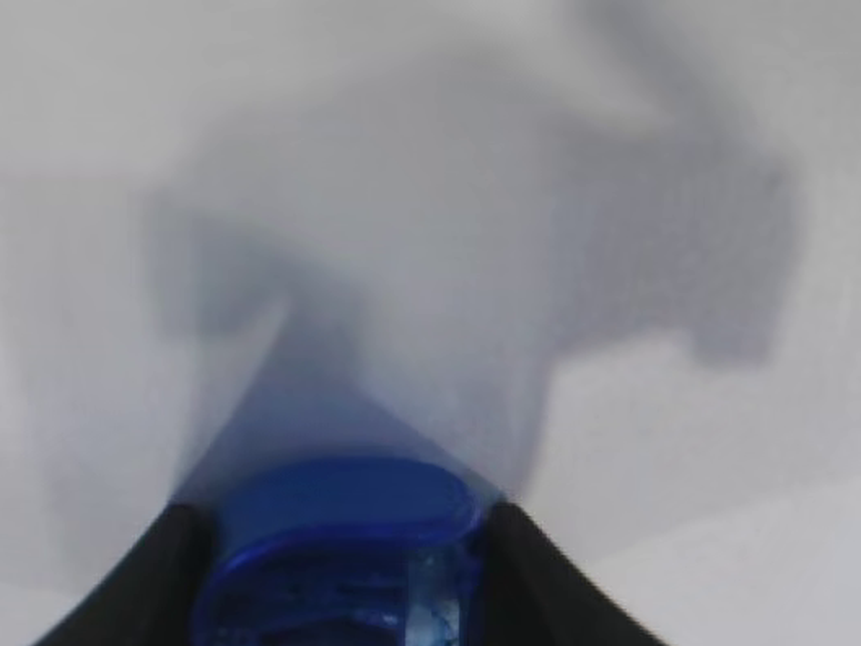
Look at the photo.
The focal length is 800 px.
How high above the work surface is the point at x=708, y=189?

0.0 centimetres

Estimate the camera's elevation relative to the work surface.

9.2 centimetres

